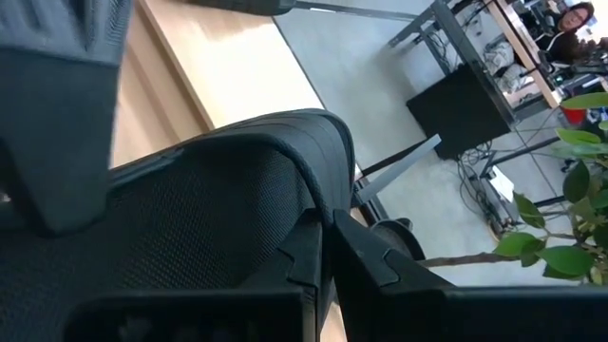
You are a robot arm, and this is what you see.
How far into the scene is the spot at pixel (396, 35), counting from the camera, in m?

2.88 m

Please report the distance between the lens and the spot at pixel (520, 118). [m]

2.48 m

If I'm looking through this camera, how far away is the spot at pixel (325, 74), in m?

2.13 m

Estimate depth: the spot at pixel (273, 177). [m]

0.13 m

